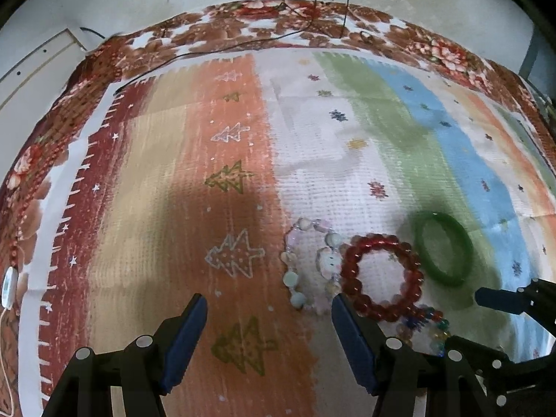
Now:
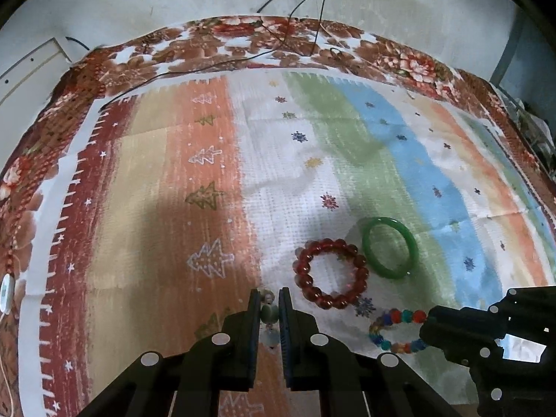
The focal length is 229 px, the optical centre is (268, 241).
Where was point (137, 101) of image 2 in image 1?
[155, 81]
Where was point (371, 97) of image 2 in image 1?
[408, 80]
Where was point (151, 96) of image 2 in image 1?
[170, 76]
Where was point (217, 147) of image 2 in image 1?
[244, 124]
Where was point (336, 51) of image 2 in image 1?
[366, 35]
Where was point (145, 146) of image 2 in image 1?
[162, 125]
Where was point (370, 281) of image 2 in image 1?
[425, 287]
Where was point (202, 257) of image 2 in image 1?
[224, 252]
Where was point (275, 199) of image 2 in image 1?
[315, 183]
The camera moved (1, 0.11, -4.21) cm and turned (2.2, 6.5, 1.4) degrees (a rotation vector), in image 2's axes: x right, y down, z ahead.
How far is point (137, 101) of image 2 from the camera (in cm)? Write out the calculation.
Match in image 1: (155, 81)
Lens distortion: too large to triangulate
Depth ≈ 32.9 cm
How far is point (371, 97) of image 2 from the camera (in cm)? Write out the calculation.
Match in image 1: (408, 80)
Lens distortion: too large to triangulate
Depth ≈ 38.8 cm
